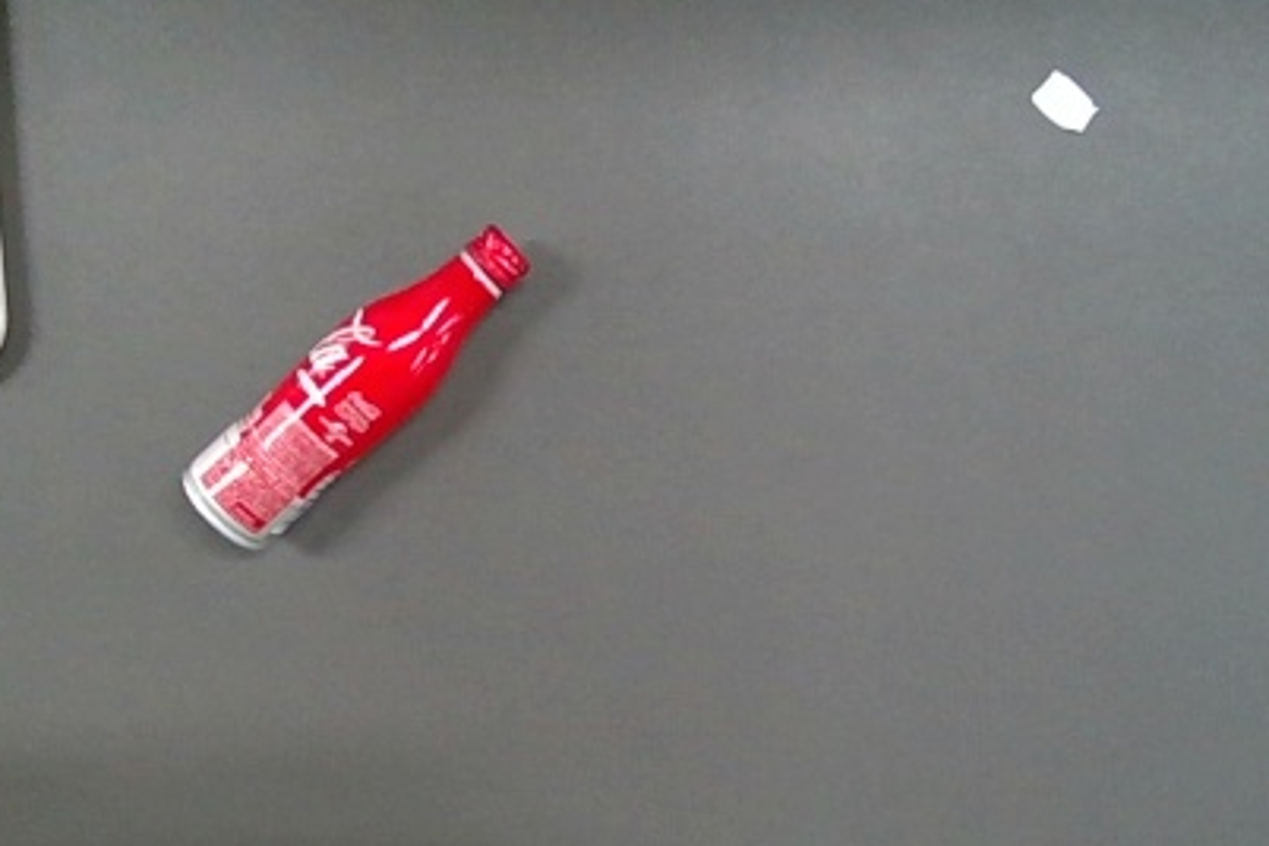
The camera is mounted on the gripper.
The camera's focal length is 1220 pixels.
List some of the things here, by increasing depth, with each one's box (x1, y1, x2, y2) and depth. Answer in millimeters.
- red soda bottle: [183, 227, 530, 549], 546 mm
- small white paper piece: [1032, 69, 1099, 133], 567 mm

